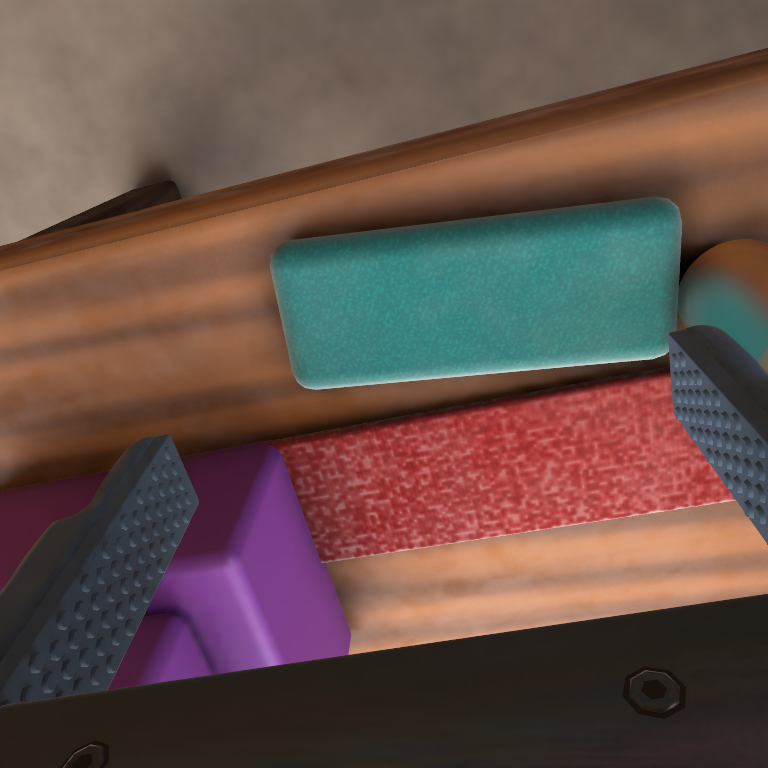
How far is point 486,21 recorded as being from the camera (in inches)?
39.85

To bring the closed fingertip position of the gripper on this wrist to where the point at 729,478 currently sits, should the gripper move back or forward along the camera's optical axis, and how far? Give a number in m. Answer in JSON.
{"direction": "back", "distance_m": 0.033}

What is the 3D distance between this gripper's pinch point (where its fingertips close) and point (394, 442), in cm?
27.1

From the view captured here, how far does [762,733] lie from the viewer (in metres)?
0.05

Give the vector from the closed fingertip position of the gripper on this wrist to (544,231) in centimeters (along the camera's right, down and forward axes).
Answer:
(7.5, -8.7, 19.3)

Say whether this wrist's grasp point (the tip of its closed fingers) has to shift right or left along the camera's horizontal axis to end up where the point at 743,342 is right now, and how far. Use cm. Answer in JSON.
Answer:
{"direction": "right", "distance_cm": 14.7}

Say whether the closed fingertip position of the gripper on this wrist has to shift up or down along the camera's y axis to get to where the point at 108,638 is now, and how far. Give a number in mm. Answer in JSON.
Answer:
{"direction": "down", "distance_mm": 36}

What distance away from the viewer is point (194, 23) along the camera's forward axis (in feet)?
3.42

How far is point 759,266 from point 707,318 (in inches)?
1.26

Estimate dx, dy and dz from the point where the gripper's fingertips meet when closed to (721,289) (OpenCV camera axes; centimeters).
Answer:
(15.4, -5.4, 17.1)

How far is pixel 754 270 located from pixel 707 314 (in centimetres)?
2.8

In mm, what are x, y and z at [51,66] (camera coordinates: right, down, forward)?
(-533, -509, 1084)

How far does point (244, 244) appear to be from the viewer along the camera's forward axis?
0.39 metres

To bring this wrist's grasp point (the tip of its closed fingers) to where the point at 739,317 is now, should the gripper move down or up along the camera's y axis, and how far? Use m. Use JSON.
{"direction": "up", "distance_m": 0.038}

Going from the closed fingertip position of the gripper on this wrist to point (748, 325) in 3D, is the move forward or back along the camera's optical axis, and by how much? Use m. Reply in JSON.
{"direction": "forward", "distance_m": 0.138}

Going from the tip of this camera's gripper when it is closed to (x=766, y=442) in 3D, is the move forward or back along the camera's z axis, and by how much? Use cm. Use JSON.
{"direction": "back", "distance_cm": 5.2}

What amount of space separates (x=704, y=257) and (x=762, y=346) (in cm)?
9.5

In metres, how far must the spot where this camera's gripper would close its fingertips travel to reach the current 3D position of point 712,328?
0.06

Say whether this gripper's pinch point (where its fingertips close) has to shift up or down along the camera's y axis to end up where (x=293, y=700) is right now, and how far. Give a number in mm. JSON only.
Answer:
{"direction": "down", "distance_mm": 20}

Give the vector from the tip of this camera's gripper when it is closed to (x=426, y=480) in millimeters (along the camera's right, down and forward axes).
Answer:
(20, 53, 280)
